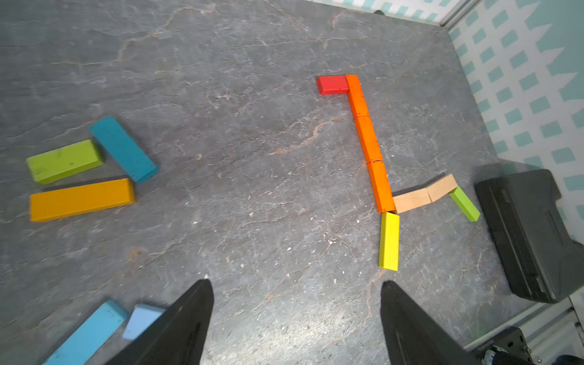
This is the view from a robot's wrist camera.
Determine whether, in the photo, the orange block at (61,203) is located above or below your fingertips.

Above

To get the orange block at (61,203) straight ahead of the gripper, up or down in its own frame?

Down

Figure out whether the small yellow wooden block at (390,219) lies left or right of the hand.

Right

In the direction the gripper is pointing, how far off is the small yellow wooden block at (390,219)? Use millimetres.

~230 millimetres

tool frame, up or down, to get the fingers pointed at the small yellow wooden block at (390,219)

Down

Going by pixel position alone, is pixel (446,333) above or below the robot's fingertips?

Below

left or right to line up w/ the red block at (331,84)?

Right

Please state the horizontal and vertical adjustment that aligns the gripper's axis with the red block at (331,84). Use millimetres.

74 millimetres right; 59 millimetres up

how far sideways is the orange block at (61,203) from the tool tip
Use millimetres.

266 millimetres left

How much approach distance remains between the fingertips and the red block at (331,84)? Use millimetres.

~374 millimetres

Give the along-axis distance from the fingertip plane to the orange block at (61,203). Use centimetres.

~13.3 centimetres

